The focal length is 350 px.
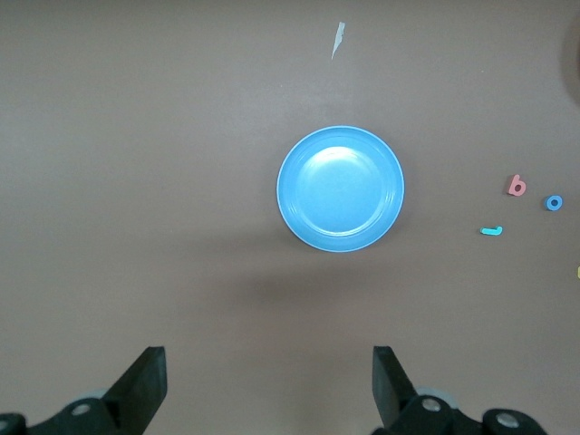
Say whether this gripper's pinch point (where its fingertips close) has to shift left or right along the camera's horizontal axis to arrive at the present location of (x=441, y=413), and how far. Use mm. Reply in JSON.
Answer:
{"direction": "right", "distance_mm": 53}

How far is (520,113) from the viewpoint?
54.8 centimetres

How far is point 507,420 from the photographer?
0.094 metres

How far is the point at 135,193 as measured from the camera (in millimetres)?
576

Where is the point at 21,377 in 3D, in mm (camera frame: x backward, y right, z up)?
(-629, -490, -281)

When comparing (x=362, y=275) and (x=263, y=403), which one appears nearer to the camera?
(x=362, y=275)

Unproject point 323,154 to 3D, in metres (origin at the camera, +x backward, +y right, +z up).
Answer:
(-0.554, 0.049, 0.105)

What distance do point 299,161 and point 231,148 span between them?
0.112m

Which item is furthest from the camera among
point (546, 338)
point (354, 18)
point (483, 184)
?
point (546, 338)

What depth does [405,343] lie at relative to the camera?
0.609 meters

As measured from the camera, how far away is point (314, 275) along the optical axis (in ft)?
1.943

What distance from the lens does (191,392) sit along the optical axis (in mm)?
629

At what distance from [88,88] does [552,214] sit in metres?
0.776

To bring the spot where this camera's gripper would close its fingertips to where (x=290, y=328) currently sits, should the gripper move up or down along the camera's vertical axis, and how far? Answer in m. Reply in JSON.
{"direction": "down", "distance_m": 0.123}

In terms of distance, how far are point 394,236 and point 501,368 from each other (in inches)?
12.21

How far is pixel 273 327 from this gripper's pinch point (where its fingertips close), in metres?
0.460

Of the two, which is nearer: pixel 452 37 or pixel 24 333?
pixel 452 37

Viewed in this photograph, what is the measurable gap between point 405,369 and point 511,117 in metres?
0.455

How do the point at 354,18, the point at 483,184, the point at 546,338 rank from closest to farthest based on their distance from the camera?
the point at 354,18, the point at 483,184, the point at 546,338

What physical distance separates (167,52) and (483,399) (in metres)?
0.795

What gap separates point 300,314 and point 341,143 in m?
0.292

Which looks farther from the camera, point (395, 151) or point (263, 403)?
point (263, 403)

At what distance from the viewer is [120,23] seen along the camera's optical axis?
0.535m

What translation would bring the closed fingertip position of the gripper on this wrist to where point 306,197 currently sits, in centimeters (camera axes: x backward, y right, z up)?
(-40.0, 3.3, 10.1)

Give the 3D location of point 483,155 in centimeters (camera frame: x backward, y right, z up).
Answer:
(-55.9, 30.5, 10.6)

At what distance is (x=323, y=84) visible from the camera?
54.5 cm

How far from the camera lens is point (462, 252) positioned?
58.3 cm
